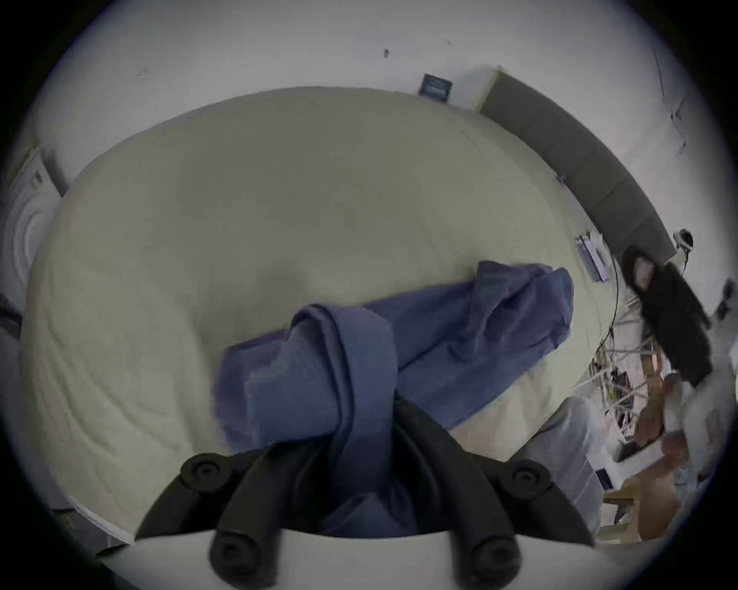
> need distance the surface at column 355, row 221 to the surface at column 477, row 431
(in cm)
27.6
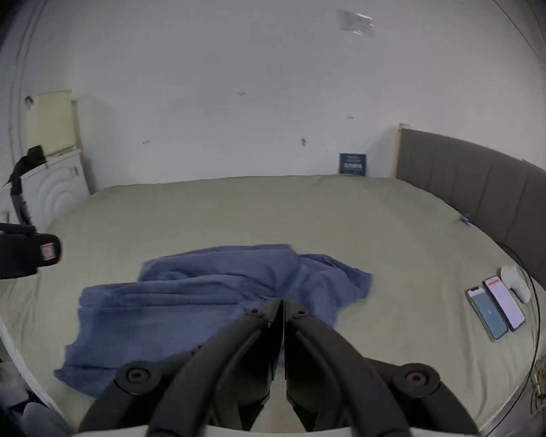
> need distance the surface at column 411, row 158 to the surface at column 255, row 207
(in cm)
85.5
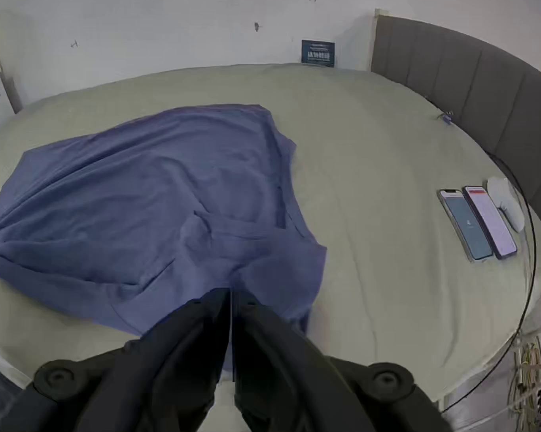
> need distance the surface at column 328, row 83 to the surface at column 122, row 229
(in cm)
72.7
